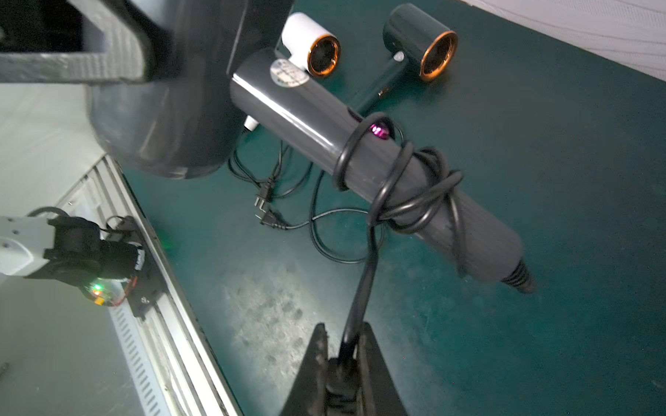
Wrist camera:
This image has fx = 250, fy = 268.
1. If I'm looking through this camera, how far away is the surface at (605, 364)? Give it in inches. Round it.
11 inches
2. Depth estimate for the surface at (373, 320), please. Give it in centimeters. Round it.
36 centimeters
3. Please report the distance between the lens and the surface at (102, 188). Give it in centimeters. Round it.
63 centimeters
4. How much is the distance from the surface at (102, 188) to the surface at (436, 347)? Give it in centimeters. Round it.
79 centimeters
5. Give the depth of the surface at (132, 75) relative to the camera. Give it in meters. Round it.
0.10 meters
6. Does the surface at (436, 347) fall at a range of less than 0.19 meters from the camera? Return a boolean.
false
